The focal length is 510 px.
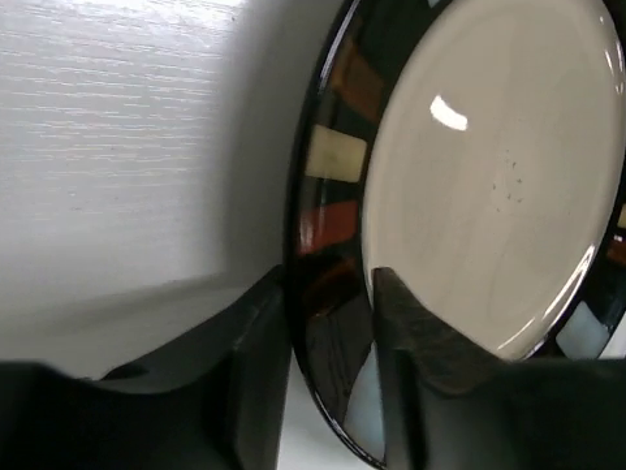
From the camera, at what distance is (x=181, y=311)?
5.14 inches

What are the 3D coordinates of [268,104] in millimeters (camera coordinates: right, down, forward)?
(-11, -33, 128)

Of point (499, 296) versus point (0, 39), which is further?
point (499, 296)

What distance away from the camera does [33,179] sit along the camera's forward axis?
0.104 meters

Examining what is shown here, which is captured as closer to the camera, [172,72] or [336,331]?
[172,72]

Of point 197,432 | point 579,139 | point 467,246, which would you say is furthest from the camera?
point 579,139

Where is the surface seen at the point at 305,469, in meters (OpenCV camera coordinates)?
(-0.002, 0.078, 0.172)

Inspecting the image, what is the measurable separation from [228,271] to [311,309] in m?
0.024

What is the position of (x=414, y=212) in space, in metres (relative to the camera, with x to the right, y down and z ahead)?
(0.031, -0.007, 0.154)

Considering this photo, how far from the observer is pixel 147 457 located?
0.176 feet

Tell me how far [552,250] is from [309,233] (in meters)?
0.134

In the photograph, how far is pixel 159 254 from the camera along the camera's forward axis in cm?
12.3

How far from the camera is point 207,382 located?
2.71 inches

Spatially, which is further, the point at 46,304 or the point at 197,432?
the point at 46,304

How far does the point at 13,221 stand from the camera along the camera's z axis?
0.105m

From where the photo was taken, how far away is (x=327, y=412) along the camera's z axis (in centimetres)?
14.2

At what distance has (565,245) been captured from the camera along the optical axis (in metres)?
0.212

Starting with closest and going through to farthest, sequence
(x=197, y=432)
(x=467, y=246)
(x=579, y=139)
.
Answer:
(x=197, y=432) < (x=467, y=246) < (x=579, y=139)

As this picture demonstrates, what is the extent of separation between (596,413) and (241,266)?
11.2 centimetres

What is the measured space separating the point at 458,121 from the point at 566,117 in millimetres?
63

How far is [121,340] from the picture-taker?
124 mm

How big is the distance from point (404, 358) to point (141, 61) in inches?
3.18

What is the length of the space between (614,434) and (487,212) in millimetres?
154
